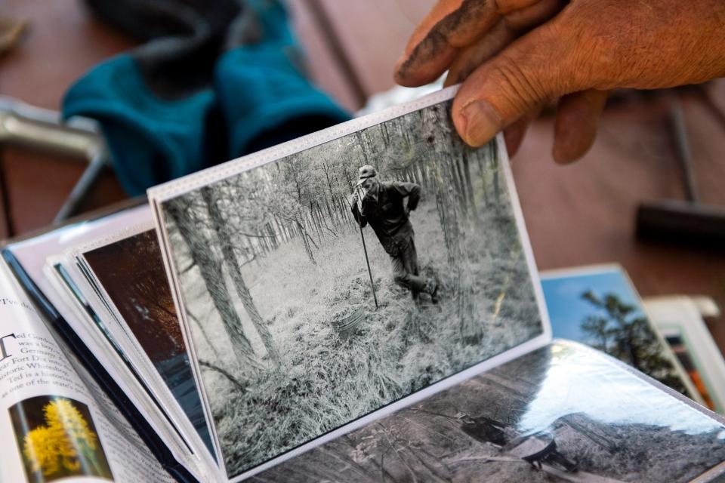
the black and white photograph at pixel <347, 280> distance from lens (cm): 39
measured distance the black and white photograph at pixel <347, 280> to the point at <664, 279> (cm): 21
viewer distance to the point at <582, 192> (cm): 57
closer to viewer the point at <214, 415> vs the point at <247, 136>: point at <214, 415>
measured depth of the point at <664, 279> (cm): 52
